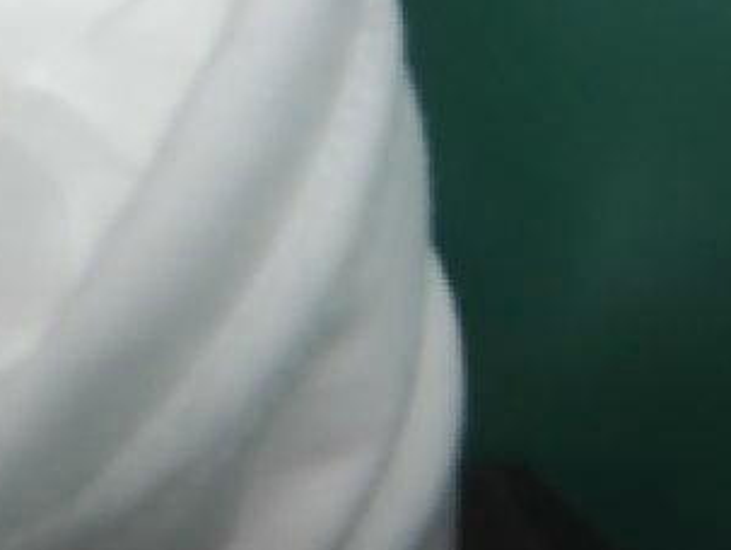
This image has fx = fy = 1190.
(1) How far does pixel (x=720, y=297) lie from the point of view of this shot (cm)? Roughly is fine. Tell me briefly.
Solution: Along the camera's viewing axis, pixel (x=720, y=297) is 12 centimeters out.
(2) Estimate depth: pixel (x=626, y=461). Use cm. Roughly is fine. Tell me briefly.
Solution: Measured from the camera, pixel (x=626, y=461) is 12 centimeters away.
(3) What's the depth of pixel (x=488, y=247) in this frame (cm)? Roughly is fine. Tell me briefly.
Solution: From where the picture was taken, pixel (x=488, y=247) is about 13 centimeters away.
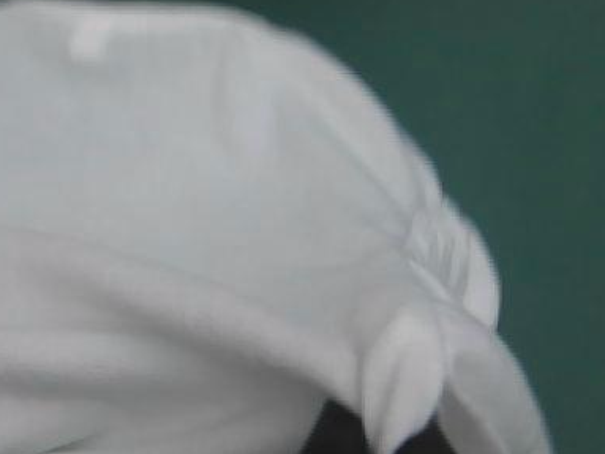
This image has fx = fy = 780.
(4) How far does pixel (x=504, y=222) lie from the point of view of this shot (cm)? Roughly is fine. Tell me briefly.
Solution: Along the camera's viewing axis, pixel (x=504, y=222) is 33 centimeters out.
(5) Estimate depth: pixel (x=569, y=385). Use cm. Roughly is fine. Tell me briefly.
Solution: Measured from the camera, pixel (x=569, y=385) is 31 centimeters away.
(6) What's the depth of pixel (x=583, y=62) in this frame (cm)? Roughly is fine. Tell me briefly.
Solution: From where the picture was taken, pixel (x=583, y=62) is about 34 centimeters away.
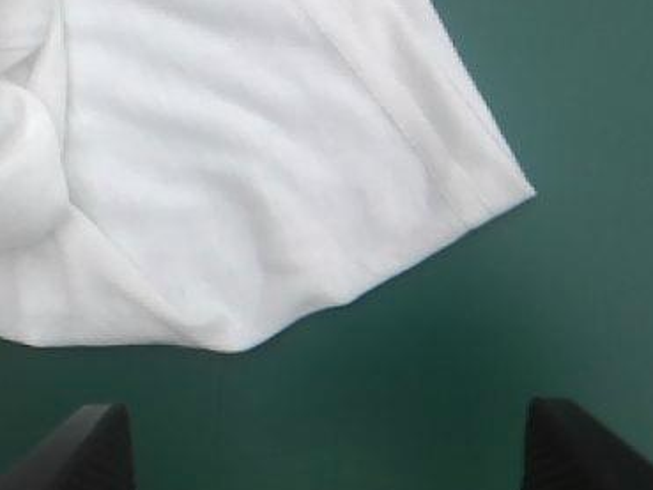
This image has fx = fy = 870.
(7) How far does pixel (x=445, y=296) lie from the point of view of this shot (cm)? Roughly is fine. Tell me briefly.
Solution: Along the camera's viewing axis, pixel (x=445, y=296) is 24 centimeters out.
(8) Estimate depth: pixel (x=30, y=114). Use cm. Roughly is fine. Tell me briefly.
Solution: Measured from the camera, pixel (x=30, y=114) is 24 centimeters away.
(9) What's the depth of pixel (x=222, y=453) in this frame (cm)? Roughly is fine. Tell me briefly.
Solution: From where the picture was taken, pixel (x=222, y=453) is about 24 centimeters away.
